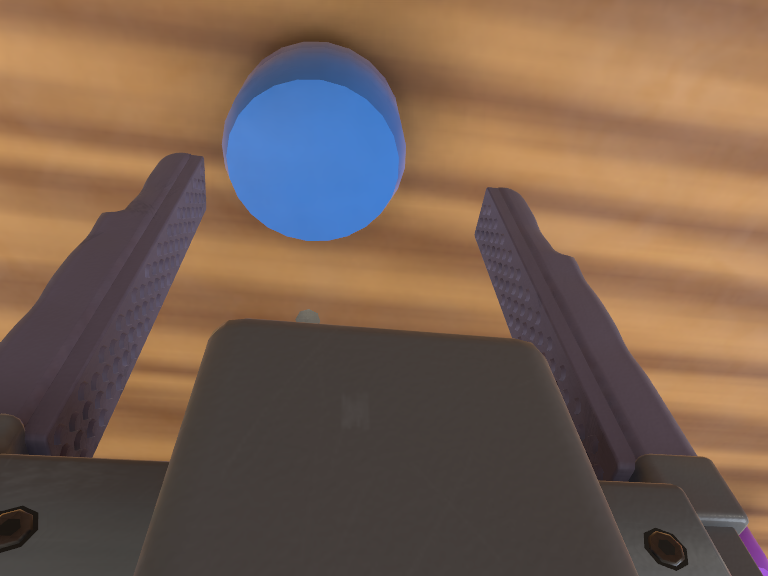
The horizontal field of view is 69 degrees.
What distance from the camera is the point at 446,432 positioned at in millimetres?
42

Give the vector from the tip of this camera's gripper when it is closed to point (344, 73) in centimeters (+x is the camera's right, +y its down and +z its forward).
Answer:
(-0.2, -4.6, 2.3)

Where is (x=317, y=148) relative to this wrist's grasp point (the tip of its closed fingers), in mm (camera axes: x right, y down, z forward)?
(-12, -22, 30)

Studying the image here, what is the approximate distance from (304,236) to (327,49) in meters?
0.07

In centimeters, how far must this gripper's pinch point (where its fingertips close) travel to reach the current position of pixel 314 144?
4.0

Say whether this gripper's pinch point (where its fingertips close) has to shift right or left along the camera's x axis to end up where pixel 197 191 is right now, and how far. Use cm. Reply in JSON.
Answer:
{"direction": "left", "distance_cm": 3.9}

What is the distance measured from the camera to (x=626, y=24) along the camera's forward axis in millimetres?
228

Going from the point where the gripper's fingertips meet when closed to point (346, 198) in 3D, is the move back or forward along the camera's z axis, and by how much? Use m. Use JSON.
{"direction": "forward", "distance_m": 0.042}

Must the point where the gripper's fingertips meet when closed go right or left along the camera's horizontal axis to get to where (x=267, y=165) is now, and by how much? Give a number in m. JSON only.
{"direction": "left", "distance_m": 0.030}

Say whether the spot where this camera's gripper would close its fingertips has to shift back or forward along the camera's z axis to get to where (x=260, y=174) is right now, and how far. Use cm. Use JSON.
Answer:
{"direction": "forward", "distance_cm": 3.5}

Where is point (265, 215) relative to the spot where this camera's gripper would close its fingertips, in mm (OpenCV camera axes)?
(-33, 0, 44)

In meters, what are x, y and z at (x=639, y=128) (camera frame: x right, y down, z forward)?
(0.115, -0.072, 0.253)

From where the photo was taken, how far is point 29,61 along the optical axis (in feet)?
0.74

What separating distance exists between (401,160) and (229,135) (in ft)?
0.20

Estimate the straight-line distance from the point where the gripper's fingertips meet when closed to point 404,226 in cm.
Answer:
11.2

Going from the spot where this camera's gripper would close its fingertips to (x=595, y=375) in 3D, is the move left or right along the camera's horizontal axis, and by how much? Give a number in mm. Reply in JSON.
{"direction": "right", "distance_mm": 49}

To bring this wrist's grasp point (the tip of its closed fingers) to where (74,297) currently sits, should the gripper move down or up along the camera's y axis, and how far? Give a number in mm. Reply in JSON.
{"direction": "down", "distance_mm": 28}

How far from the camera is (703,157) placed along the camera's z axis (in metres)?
0.26

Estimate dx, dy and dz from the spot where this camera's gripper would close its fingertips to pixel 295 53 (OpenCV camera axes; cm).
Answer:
(-2.1, -5.7, 3.4)
